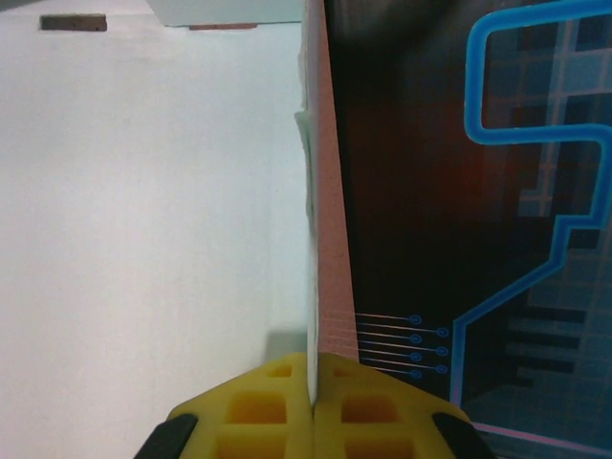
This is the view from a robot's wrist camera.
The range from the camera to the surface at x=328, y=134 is 0.419 m.
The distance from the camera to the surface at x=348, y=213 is 0.521 m.
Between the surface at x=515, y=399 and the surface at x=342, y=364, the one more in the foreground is the surface at x=342, y=364.
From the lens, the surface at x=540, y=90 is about 0.384 m away.
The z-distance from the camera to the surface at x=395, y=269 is 0.534 m.
